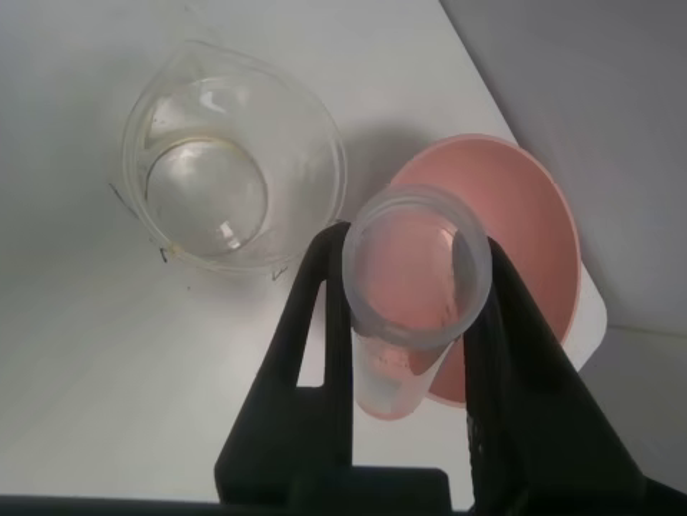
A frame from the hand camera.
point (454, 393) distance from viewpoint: 25 centimeters
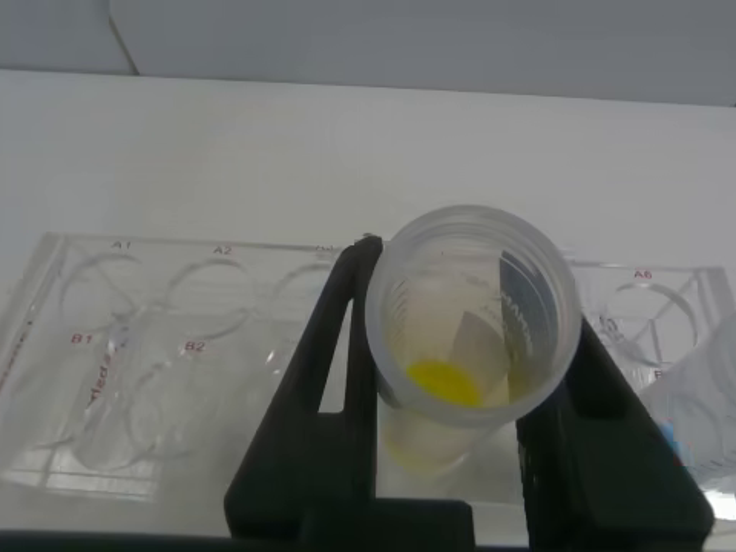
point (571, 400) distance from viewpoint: 8 centimeters
